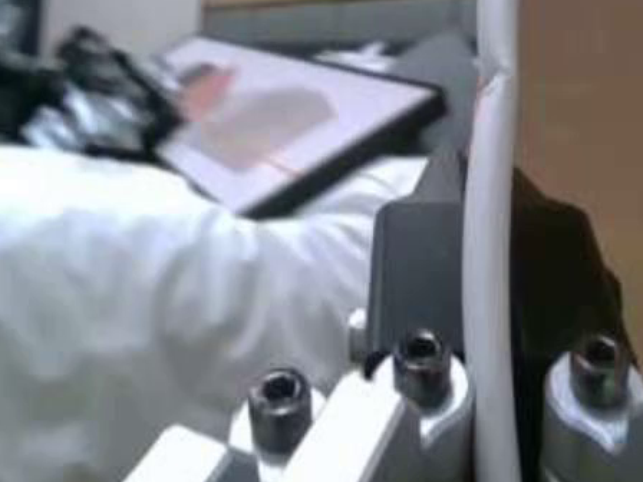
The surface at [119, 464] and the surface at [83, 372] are 7.1 cm apart.
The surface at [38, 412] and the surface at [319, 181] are 40.2 cm apart.
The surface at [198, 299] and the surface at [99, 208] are 11.2 cm apart.
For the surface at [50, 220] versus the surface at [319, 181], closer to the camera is the surface at [50, 220].
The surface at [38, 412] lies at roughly 62.4 cm from the camera.
